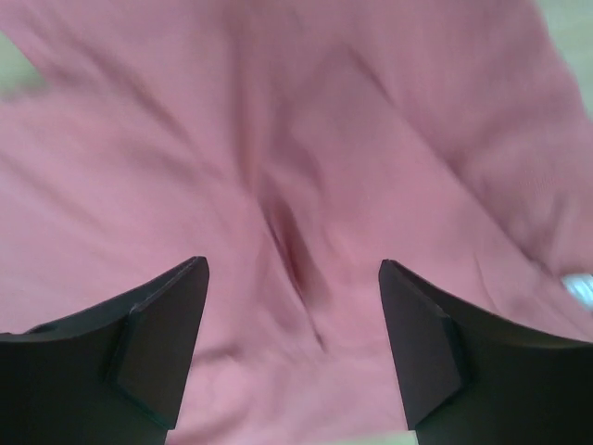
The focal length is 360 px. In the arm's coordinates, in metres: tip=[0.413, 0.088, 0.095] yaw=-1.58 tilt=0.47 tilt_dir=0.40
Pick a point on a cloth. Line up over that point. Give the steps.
Cloth: pixel (295, 143)
Where the gripper would land: (319, 197)
Error right in the picture ≈ -0.014 m
Error up in the picture ≈ 0.033 m
Picture right, in the arm's axes = (cos(yaw), sin(yaw)) = (cos(-1.58), sin(-1.58)) = (-0.009, -1.000)
Picture up, in the arm's axes = (-sin(yaw), cos(yaw)) = (1.000, -0.009)
Move = error right × picture right + error up × picture up = -0.014 × (-0.009, -1.000) + 0.033 × (1.000, -0.009) = (0.033, 0.014) m
New position = tip + move = (0.413, 0.088) + (0.033, 0.014) = (0.446, 0.102) m
Length of the move = √(0.033² + 0.014²) = 0.036 m
Already lined up (within 0.02 m)? 0.036 ≥ 0.02, so no
